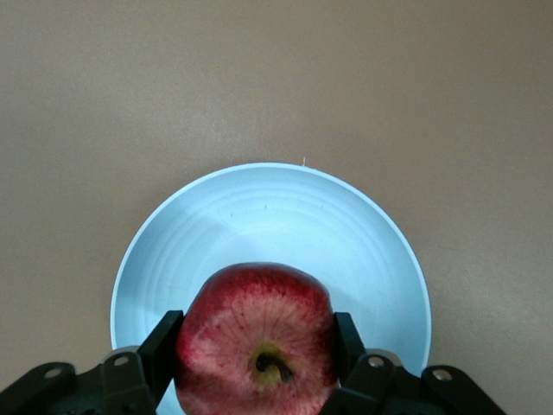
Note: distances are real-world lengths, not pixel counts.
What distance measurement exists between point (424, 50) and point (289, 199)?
0.460 feet

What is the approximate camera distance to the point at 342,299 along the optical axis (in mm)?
226

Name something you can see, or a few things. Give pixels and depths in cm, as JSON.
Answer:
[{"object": "apple", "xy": [256, 336], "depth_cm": 12.3}, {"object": "blue plate", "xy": [268, 225], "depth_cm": 22.8}]

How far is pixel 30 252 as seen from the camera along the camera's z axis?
239mm

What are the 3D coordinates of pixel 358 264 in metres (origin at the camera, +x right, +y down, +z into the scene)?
(0.053, 0.036, 0.225)

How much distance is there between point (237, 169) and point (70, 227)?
0.131m

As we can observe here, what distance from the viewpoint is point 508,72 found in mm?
229

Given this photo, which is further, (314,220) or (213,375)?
(314,220)

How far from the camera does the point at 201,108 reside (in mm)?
236

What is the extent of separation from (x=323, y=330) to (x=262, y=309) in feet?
0.085

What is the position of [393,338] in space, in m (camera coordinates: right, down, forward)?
(0.075, 0.083, 0.218)

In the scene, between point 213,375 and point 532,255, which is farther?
point 532,255

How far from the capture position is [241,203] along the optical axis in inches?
8.86

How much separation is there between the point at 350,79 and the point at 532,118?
12.8 centimetres

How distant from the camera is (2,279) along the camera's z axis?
0.240 m

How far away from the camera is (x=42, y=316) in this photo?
0.783ft

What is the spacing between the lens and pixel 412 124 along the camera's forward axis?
231mm
